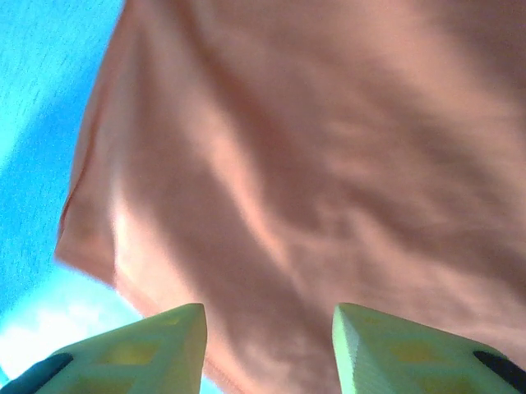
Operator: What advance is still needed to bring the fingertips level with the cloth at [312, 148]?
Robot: 123 mm
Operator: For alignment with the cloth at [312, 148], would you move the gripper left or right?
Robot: Right
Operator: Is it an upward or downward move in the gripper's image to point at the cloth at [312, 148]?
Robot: Up
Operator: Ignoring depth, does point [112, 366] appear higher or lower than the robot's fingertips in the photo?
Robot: Lower
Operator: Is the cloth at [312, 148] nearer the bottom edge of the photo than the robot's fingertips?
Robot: No
